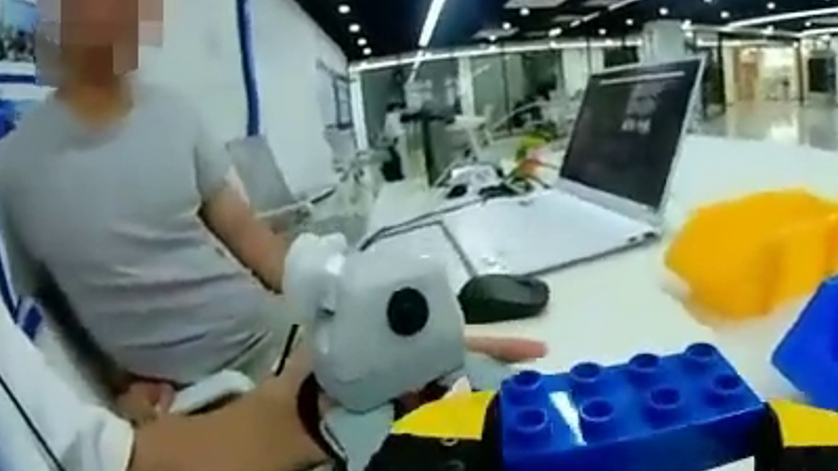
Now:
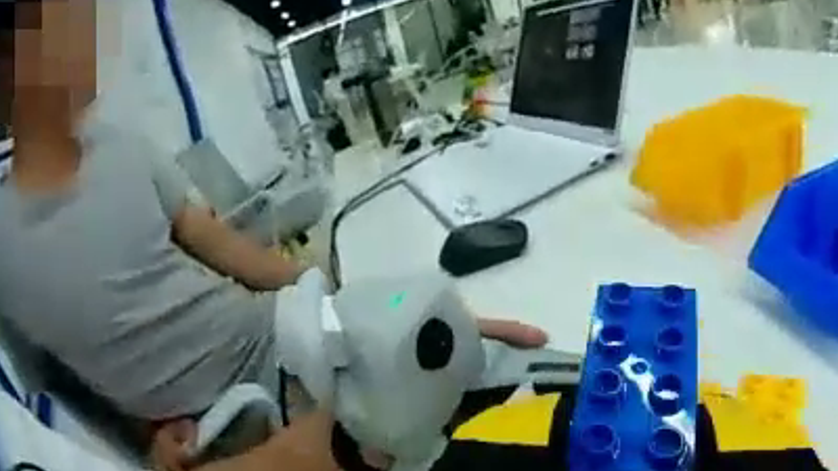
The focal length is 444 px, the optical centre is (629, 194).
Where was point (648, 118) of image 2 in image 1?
[693, 201]
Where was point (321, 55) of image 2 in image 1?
[391, 89]
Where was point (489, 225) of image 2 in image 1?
[511, 279]
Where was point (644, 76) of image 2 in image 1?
[695, 161]
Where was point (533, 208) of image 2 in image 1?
[561, 272]
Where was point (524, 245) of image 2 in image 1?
[544, 307]
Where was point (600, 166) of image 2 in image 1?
[637, 243]
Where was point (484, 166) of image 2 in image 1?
[523, 223]
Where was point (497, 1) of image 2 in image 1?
[569, 71]
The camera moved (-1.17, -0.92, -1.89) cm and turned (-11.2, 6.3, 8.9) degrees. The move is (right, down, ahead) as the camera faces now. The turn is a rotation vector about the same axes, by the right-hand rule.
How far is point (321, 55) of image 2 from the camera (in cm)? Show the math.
In image 1: (391, 89)
Lens distortion: too large to triangulate
Estimated depth ≈ 475.2 cm
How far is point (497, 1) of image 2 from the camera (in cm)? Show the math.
In image 1: (569, 71)
Lens distortion: too large to triangulate
Estimated depth ≈ 507.2 cm
